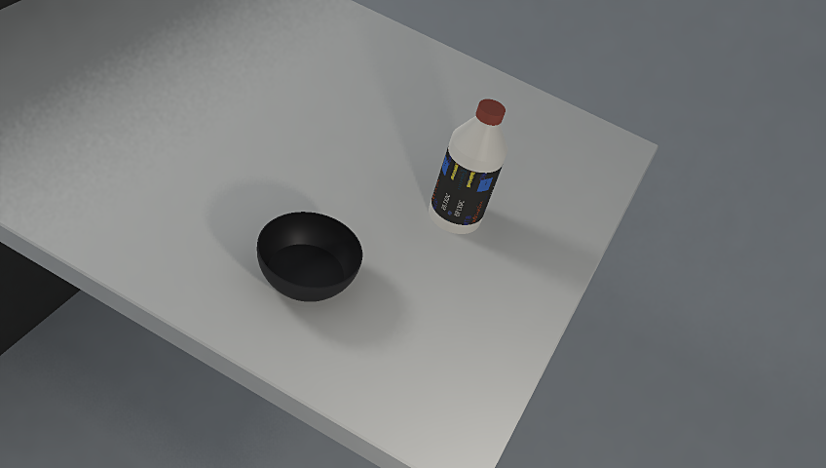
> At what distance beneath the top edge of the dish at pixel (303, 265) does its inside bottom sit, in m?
0.036
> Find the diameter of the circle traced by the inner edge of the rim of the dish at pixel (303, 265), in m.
0.106
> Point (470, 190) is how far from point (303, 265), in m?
0.207
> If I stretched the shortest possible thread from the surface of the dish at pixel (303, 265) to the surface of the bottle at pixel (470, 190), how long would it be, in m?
0.129
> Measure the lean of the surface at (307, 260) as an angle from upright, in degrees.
90
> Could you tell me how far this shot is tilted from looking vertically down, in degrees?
47
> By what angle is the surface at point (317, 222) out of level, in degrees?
79
